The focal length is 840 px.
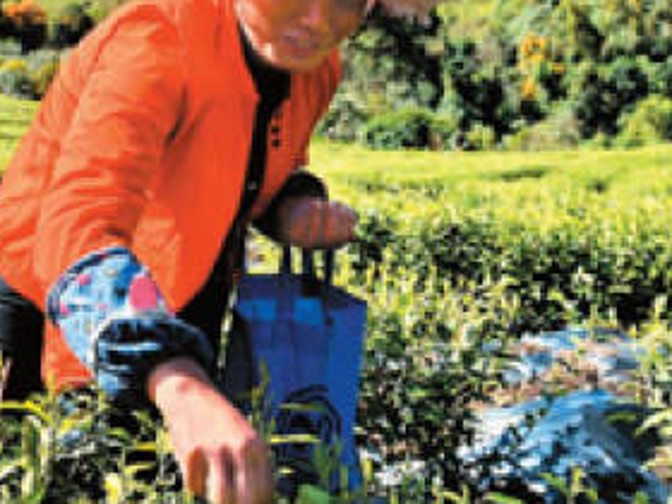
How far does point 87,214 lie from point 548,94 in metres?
42.1

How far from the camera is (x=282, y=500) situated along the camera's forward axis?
136 centimetres

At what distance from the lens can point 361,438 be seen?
3.02 meters

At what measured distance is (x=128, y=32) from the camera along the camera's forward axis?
1.70 metres

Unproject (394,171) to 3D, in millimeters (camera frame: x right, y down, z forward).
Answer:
(1192, -1612, 16724)

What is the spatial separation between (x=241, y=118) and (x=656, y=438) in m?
2.66

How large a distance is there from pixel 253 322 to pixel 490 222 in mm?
4755

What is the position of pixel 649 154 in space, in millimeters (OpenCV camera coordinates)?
(7074, -2185, 18071)

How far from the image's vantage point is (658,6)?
3964cm

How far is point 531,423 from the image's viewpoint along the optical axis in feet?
9.03

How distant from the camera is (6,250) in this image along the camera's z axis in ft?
6.74

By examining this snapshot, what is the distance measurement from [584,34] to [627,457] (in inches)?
1592

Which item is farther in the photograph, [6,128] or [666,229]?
[6,128]

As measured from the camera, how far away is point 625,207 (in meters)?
6.78

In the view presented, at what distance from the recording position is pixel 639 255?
577cm

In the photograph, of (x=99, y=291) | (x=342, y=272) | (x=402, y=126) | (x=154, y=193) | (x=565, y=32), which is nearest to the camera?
(x=99, y=291)

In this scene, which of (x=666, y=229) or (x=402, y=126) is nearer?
(x=666, y=229)

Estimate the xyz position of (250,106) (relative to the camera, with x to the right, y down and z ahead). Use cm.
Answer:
(-18, -32, 188)

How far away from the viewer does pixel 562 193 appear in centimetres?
786

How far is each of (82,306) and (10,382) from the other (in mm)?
1017

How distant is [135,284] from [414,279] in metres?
2.31

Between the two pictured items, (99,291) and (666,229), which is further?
(666,229)

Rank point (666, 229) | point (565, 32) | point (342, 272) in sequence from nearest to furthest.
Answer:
point (342, 272), point (666, 229), point (565, 32)
